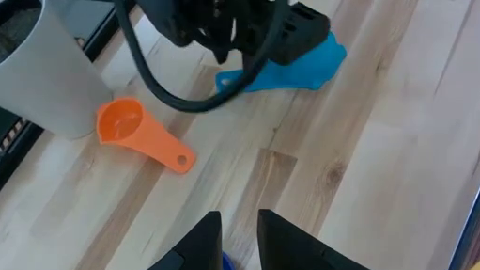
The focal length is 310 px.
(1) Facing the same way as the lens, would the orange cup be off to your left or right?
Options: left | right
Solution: left
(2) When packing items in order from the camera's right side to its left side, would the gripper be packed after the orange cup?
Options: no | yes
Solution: no
